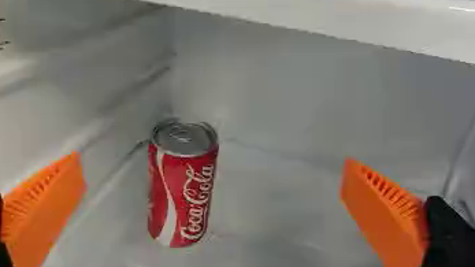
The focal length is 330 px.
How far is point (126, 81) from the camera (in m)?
0.34
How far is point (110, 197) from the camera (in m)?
0.36
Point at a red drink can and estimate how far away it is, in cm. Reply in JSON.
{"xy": [182, 201], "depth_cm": 26.8}
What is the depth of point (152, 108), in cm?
41.5
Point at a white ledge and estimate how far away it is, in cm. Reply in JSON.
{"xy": [312, 3], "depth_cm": 10.6}
